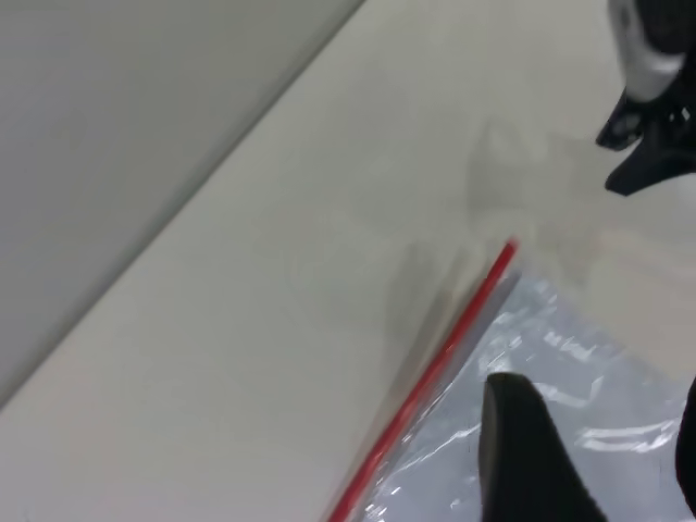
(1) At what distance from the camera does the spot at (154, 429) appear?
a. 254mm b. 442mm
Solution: b
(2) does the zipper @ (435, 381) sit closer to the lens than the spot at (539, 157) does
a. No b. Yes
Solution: b
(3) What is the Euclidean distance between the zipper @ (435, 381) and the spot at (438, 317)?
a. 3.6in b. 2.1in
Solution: b
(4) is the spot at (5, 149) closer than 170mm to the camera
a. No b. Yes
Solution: a
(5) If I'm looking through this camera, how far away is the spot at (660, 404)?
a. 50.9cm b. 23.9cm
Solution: a
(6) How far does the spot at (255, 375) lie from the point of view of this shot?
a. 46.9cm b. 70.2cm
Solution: a
